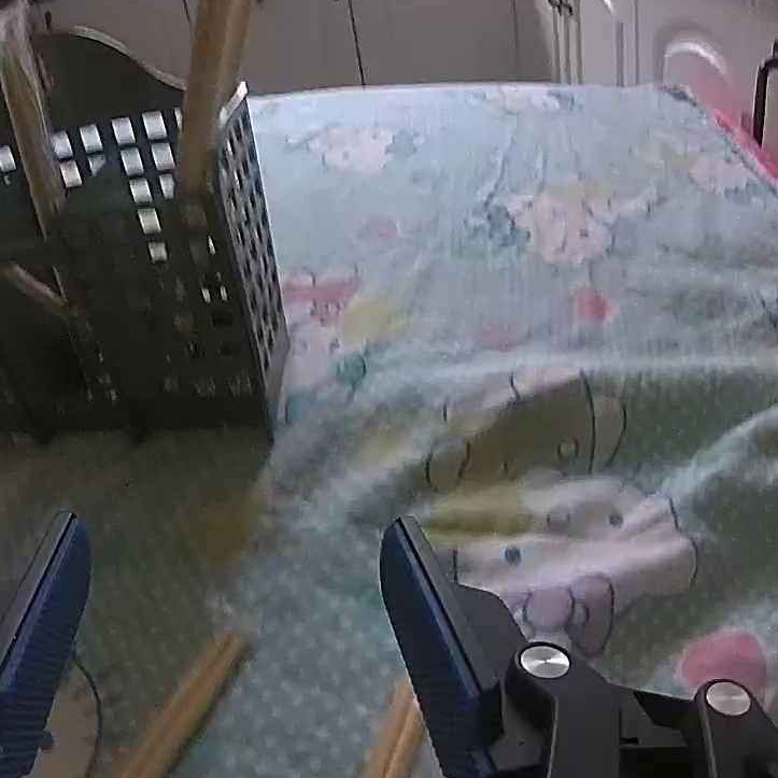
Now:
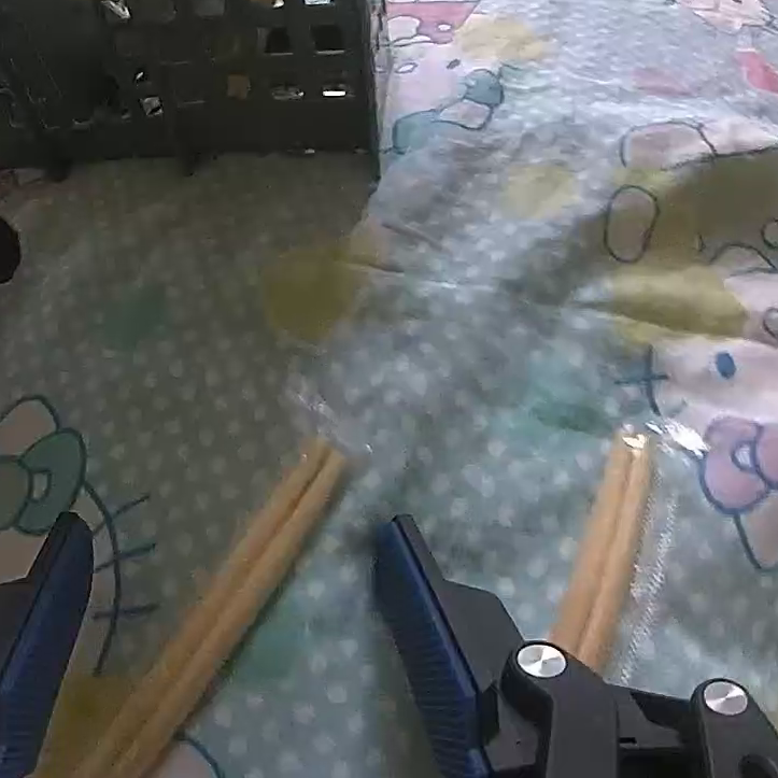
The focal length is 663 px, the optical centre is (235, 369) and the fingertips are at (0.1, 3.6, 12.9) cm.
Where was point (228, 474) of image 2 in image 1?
[169, 651]
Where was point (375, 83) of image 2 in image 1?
[267, 377]
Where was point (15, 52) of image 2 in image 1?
[9, 347]
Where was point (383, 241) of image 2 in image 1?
[272, 495]
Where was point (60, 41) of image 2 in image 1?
[42, 338]
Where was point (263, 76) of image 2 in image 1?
[187, 377]
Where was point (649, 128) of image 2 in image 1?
[471, 387]
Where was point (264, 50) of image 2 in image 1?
[188, 359]
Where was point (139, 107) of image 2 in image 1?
[101, 394]
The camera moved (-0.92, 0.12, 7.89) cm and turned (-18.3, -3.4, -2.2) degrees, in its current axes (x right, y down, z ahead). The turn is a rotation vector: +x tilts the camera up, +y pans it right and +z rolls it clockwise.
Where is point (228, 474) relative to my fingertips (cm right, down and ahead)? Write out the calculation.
In image 1: (169, 651)
Lens distortion: too large to triangulate
Depth by eye: about 13.5 cm
Right of the camera = (x - centre x) * depth / focal length = (228 - 235) * 13.5 / 663 = -0.1 cm
Down from the camera = (y - centre y) * depth / focal length = (474 - 369) * 13.5 / 663 = 2.1 cm
From the fingertips = (right, down, depth) - fingertips = (-0.1, 2.1, 13.5) - (0.1, 3.6, 12.9) = (-0.2, -1.5, 0.6) cm
Between the fingers? maybe
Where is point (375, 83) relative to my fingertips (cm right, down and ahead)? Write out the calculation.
In image 1: (267, 377)
Lens distortion: too large to triangulate
Depth by eye: about 15.9 cm
Right of the camera: about 3.7 cm
Down from the camera: about -7.5 cm
From the fingertips = (right, down, depth) - fingertips = (3.7, -7.5, 15.9) - (0.1, 3.6, 12.9) = (3.6, -11.1, 3.0) cm
Between the fingers? no
